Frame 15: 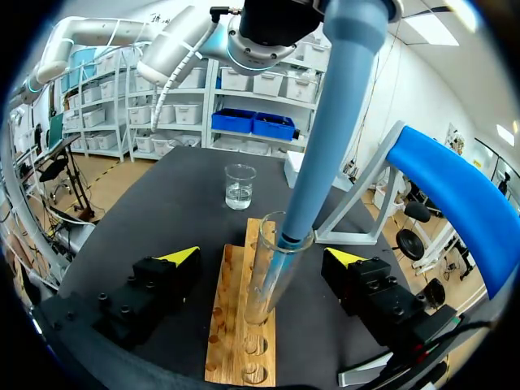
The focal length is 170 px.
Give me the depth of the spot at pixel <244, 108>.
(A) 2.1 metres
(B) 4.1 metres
A
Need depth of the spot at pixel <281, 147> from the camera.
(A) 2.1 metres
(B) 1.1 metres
A
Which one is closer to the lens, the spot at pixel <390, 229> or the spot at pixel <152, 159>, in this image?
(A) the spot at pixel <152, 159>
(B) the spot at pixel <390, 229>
B
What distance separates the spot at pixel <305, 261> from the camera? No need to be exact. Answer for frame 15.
0.3 metres.
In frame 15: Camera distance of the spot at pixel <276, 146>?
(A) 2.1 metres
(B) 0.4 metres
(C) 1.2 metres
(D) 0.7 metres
A
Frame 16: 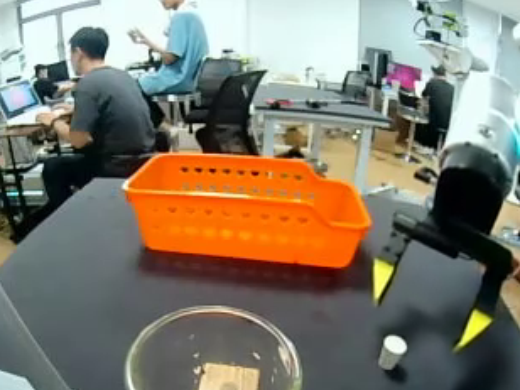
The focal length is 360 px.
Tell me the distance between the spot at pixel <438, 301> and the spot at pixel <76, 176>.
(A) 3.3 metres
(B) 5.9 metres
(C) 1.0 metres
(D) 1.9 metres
D
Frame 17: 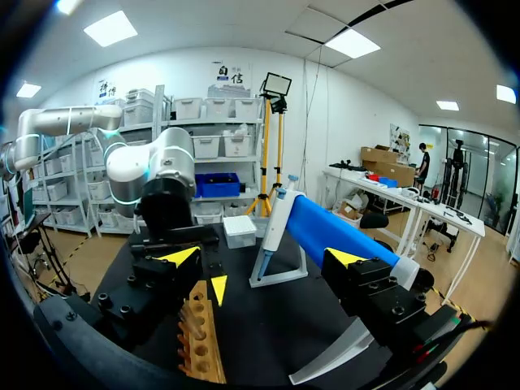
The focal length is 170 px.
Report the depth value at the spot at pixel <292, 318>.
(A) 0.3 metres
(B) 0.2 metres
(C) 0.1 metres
A
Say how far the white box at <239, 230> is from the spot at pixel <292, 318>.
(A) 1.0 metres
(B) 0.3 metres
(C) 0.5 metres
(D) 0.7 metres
B
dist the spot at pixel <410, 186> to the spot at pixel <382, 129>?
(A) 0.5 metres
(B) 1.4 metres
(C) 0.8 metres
B
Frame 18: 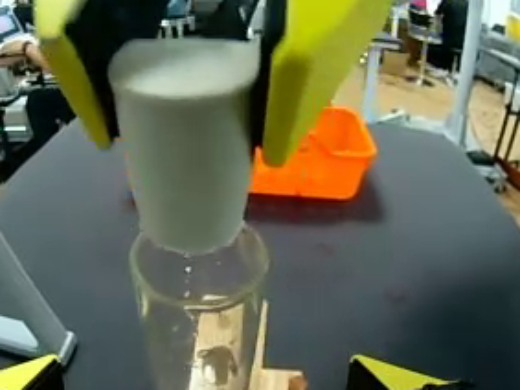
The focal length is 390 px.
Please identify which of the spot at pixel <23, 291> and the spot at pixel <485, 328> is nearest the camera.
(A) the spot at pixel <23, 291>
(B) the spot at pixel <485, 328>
A
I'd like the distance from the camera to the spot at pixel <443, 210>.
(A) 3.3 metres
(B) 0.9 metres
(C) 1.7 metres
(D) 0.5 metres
D
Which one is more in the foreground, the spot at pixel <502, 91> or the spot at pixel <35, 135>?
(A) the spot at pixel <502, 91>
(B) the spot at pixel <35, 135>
B
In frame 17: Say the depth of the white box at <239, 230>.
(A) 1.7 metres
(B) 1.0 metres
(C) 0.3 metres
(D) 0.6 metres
D
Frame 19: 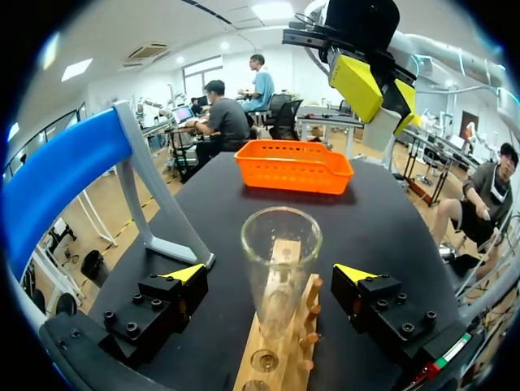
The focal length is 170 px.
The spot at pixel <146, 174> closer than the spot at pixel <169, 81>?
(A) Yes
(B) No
A
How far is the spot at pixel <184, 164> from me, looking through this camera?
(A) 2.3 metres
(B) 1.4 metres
A
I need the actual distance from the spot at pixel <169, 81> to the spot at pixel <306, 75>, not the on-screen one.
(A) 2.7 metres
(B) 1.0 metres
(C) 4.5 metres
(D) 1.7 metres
C
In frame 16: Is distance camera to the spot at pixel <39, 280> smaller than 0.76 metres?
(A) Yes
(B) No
A
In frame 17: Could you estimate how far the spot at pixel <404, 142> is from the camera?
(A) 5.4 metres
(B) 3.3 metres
B
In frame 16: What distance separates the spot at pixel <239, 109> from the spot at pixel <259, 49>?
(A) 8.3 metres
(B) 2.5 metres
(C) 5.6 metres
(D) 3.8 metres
D
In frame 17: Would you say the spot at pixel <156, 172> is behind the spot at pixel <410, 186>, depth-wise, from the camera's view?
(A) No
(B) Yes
A
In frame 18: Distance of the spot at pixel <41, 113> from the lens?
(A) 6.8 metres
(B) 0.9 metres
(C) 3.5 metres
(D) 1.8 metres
D
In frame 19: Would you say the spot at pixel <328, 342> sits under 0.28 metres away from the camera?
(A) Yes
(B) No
A
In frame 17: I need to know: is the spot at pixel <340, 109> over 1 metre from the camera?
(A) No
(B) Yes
B
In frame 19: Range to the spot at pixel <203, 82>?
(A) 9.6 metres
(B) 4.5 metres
B
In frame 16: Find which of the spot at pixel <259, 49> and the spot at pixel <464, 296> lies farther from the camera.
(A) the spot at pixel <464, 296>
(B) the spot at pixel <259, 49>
B
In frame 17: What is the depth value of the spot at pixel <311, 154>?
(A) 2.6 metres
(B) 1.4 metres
A
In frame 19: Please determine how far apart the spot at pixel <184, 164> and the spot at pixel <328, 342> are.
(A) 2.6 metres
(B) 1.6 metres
A
